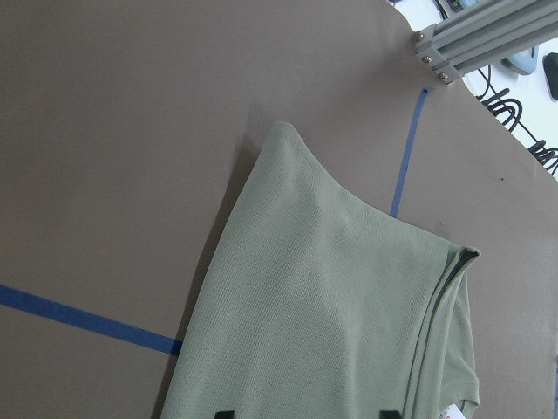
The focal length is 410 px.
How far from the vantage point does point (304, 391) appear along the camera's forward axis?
325 mm

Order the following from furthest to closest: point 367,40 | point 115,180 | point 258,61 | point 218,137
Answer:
point 367,40, point 258,61, point 218,137, point 115,180

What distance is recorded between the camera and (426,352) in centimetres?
41.6

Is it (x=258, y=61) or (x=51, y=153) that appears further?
(x=258, y=61)

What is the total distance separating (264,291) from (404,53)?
0.320 meters

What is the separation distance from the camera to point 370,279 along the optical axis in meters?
0.385

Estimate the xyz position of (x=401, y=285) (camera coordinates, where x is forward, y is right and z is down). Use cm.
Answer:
(40.8, 12.3, 7.4)

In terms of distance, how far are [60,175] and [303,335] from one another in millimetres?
214

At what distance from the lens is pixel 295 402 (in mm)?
320

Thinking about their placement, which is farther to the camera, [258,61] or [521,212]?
[521,212]

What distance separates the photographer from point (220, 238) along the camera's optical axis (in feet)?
0.997

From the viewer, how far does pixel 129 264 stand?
26.5 centimetres

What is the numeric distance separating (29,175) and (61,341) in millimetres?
100

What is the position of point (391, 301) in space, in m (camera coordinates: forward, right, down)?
(0.398, 0.109, 0.088)

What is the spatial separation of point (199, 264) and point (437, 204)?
29.7 centimetres

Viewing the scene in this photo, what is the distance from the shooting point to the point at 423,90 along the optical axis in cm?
47.1

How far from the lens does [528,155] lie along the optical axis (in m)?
0.607

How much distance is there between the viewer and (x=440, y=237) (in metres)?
0.461

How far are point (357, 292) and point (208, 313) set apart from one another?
0.490 feet

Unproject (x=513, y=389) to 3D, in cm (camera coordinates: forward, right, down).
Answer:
(51.2, 29.8, 22.6)

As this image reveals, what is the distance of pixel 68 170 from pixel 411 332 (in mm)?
340

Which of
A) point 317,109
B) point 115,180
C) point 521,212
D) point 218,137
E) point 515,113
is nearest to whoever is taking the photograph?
point 115,180
